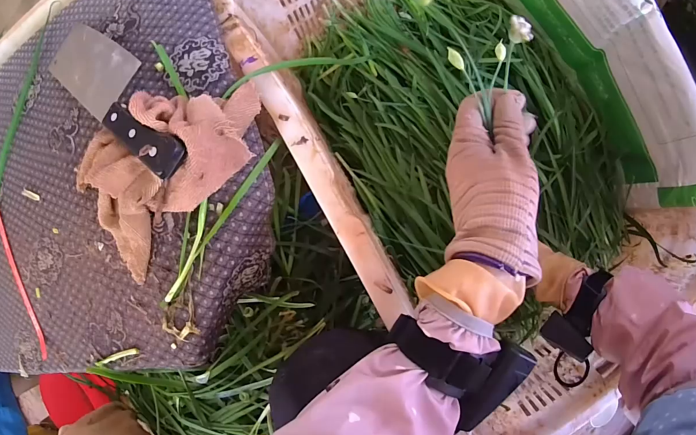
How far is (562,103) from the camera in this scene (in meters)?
0.480

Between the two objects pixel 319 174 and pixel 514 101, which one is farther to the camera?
pixel 319 174

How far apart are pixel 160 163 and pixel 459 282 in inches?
8.49

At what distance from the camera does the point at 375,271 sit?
28.4 centimetres

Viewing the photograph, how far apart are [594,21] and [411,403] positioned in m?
0.497

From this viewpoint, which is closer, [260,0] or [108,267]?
[108,267]

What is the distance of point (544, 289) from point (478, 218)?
0.710 feet

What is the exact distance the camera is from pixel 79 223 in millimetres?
281

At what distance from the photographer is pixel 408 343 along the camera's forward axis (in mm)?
210

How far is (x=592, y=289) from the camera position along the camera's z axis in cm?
30.5

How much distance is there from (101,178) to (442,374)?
283 millimetres

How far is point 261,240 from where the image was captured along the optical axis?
0.303m

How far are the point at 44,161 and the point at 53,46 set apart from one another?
153mm

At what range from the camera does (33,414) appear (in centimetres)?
74.0

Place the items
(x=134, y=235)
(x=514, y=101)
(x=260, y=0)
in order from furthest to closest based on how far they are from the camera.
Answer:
(x=260, y=0) → (x=134, y=235) → (x=514, y=101)

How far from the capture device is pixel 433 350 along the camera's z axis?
0.199 m

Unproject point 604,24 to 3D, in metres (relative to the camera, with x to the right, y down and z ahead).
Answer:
(0.352, -0.242, 0.323)

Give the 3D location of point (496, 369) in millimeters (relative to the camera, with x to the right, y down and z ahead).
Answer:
(104, 102, 210)

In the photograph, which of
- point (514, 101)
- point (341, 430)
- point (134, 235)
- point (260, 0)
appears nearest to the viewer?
point (341, 430)

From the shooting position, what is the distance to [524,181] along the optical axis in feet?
0.677

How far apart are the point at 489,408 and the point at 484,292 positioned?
3.74 inches

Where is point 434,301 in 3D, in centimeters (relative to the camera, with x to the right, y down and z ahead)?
(5.3, 5.0, 20.7)

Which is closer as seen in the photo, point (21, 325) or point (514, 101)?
point (514, 101)
